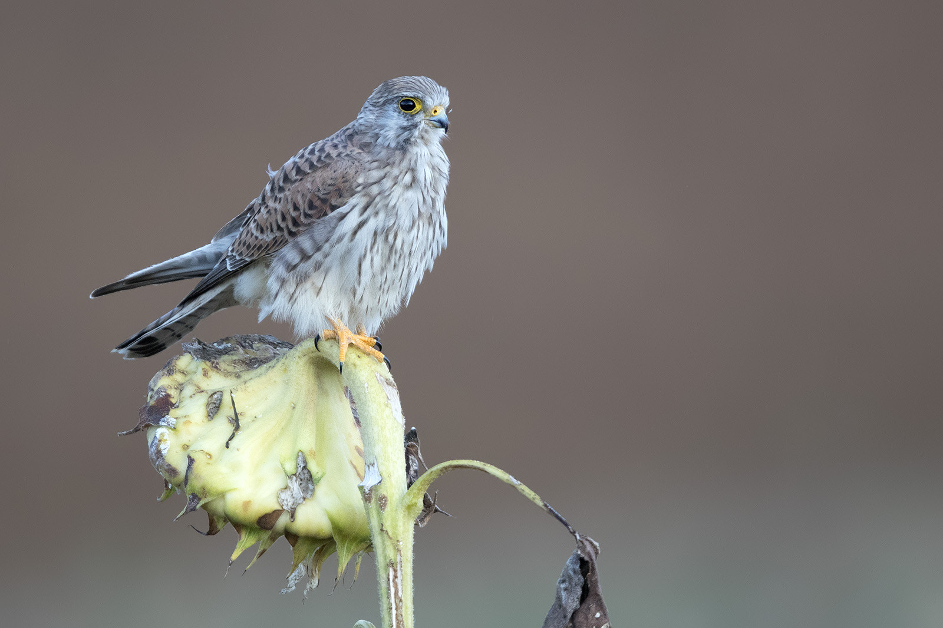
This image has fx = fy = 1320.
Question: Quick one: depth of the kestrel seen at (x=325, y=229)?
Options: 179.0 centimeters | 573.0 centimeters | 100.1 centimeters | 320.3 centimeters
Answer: 100.1 centimeters

